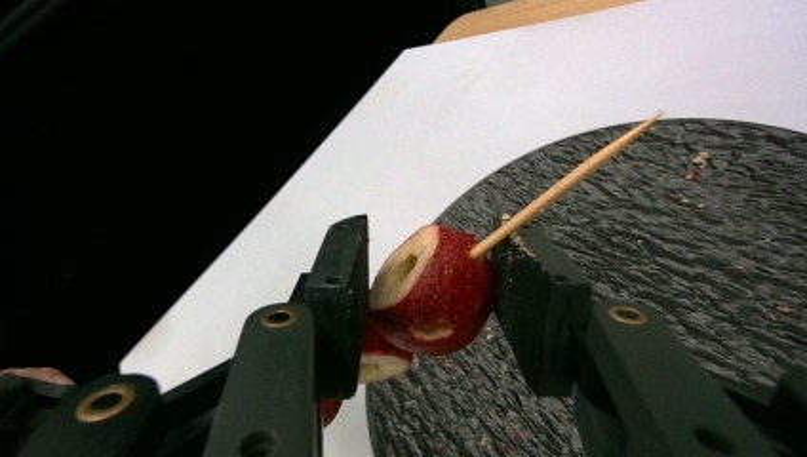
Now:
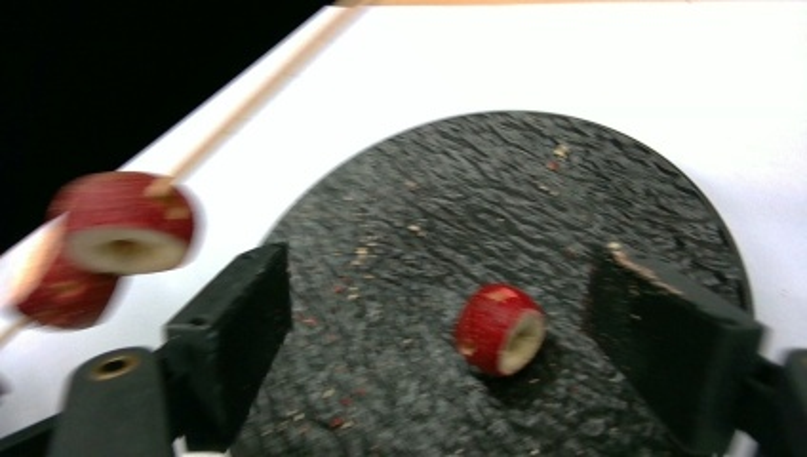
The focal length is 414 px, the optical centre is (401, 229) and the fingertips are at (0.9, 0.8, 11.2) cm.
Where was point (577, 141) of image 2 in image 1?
[718, 144]
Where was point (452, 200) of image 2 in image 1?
[578, 226]
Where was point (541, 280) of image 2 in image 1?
[706, 305]
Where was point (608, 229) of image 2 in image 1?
[784, 240]
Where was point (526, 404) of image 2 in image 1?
out of view
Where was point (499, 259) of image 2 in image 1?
[649, 285]
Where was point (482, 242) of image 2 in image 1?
[623, 268]
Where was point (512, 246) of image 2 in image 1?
[660, 269]
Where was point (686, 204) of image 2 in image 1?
out of view
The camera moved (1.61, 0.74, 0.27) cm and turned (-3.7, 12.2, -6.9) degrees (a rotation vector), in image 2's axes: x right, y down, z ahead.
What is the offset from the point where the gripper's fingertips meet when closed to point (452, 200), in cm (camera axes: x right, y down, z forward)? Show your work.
In image 1: (578, 226)
Lens distortion: small
With the camera's turn undone = (578, 226) rotated by (3.7, -12.2, 6.9) degrees = (482, 215)
Disparity in x = 482 - 452 = 30 px
Pixels from centre = 482 - 401 = 81 px
Depth = (focal length * move right - pixels from centre * move ahead) / disparity = (414 * 1.61 - 81 * 0.27) / 30 = (666.54 - 21.87) / 30 = 644.67 / 30 = 21.5 cm
Right of the camera = (x - centre x) * depth / focal length = (452 - 401) * 21.5 / 414 = 2.6 cm
Down from the camera = (y - centre y) * depth / focal length = (200 - 229) * 21.5 / 414 = -1.5 cm
From the fingertips = (right, down, depth) - fingertips = (2.6, -1.5, 21.5) - (0.9, 0.8, 11.2) = (1.7, -2.3, 10.3) cm
Between the fingers? no
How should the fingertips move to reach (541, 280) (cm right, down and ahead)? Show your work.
In image 1: (706, 305)
Lens distortion: small
With the camera's turn undone = (706, 305) rotated by (3.7, -12.2, 6.9) degrees = (577, 297)
Disparity in x = 577 - 541 = 36 px
Pixels from centre = 577 - 401 = 176 px
Depth = (focal length * move right - pixels from centre * move ahead) / disparity = (414 * 1.61 - 176 * 0.27) / 36 = (666.54 - 47.52) / 36 = 619.02 / 36 = 17.2 cm
Right of the camera = (x - centre x) * depth / focal length = (541 - 401) * 17.2 / 414 = 5.8 cm
Down from the camera = (y - centre y) * depth / focal length = (280 - 229) * 17.2 / 414 = 2.1 cm
From the fingertips = (right, down, depth) - fingertips = (5.8, 2.1, 17.2) - (0.9, 0.8, 11.2) = (4.9, 1.3, 6.0) cm
Between the fingers? no
